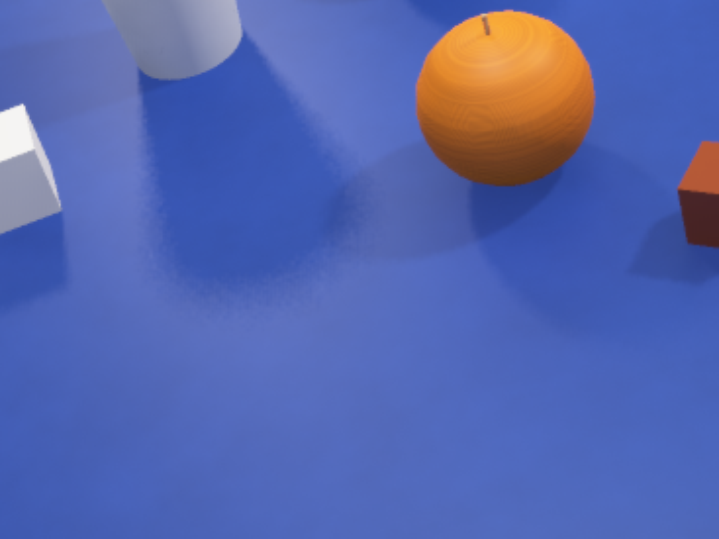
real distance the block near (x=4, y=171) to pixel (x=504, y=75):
255 millimetres.
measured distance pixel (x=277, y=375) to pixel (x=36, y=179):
186 millimetres.
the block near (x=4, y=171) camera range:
973 millimetres.
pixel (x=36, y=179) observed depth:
980 millimetres.
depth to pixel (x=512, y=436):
813 millimetres.
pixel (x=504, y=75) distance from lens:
876 millimetres.
